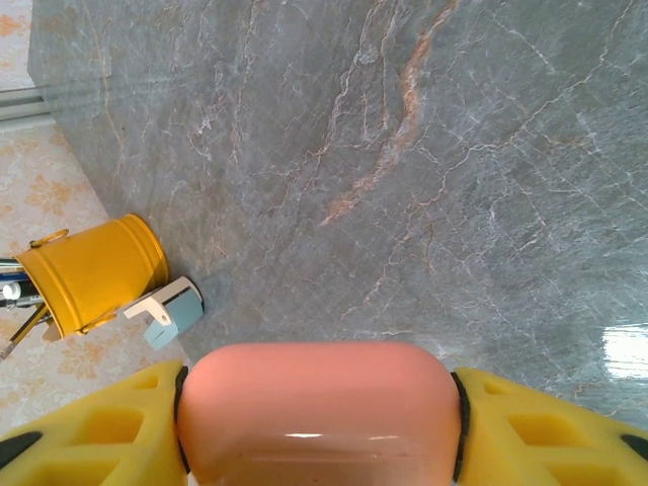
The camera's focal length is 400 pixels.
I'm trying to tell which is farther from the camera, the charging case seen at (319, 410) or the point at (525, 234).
point at (525, 234)

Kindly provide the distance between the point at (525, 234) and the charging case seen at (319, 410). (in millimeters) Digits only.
132

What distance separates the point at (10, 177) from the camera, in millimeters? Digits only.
509

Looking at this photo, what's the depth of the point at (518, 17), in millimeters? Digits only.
136

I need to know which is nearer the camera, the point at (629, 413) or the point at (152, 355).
point at (629, 413)

